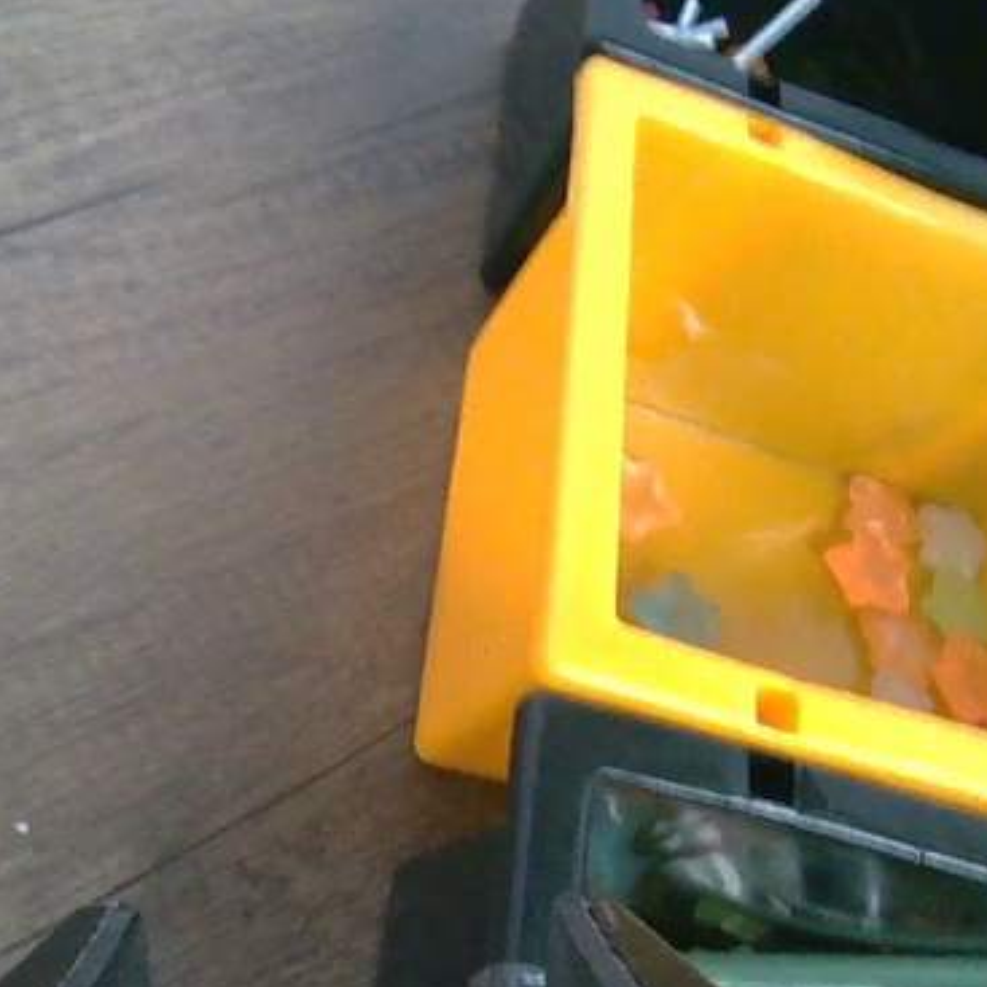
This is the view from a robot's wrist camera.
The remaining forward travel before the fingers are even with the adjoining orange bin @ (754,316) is 16 cm.
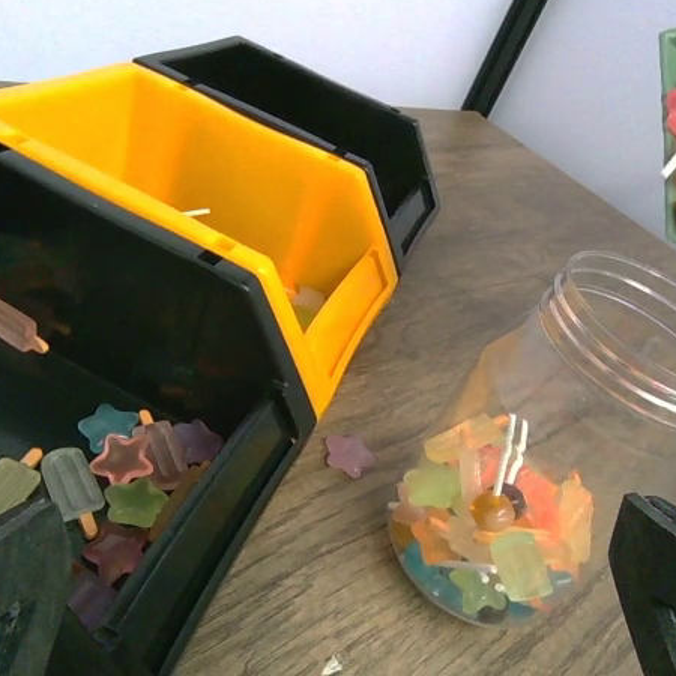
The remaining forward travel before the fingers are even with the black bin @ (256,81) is 37 cm.
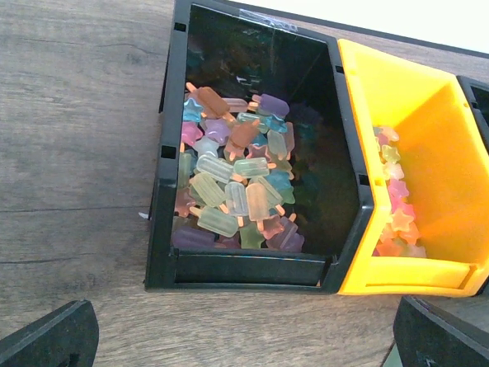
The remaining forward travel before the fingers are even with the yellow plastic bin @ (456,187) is 16 cm.
